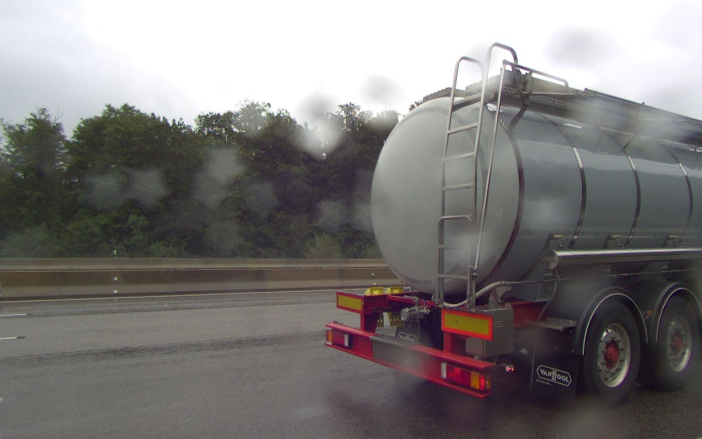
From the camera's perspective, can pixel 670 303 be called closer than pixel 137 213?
Yes

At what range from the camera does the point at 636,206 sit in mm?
5672

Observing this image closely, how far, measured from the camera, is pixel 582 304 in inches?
173

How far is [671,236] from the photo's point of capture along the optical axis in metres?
5.89

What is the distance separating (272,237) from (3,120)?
4105 cm

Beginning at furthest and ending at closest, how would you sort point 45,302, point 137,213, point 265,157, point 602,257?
point 265,157
point 137,213
point 45,302
point 602,257

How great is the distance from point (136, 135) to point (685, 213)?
6604 cm

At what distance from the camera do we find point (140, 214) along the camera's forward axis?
6037cm

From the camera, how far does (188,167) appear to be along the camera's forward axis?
68132 mm

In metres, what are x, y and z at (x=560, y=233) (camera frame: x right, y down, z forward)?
(2.04, 0.13, 4.79)

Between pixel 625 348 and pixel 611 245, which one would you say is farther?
pixel 611 245

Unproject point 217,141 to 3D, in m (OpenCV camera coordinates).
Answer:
(-18.19, -10.12, 64.40)

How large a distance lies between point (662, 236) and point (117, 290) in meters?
15.0

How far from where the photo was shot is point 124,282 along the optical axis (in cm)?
1562

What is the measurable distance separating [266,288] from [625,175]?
47.1 feet

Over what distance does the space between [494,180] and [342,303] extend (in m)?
2.12

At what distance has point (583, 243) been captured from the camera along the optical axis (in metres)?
5.18

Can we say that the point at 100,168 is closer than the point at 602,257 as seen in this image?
No

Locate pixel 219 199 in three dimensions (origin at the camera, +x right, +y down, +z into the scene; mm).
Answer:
(-20336, -2935, 72631)

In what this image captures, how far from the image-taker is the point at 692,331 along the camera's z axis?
18.5 ft

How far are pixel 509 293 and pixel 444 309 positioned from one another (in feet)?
3.96

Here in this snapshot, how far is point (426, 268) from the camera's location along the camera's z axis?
15.0ft

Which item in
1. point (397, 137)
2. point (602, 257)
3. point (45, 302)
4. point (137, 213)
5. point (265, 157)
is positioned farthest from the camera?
point (265, 157)
